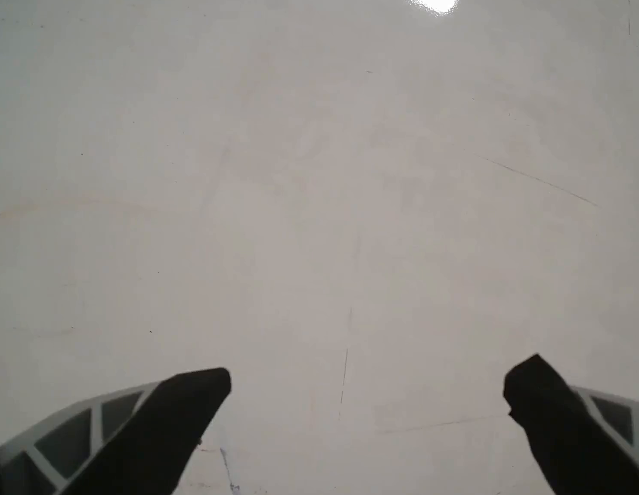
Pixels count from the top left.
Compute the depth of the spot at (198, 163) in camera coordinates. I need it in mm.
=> about 229 millimetres
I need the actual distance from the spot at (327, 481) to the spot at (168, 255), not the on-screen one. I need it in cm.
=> about 15.2 centimetres
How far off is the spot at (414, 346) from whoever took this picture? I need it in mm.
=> about 252 millimetres
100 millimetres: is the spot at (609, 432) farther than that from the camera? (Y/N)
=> N
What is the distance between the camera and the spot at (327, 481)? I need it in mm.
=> about 226 millimetres
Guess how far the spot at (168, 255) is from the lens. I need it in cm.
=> about 21.9 centimetres
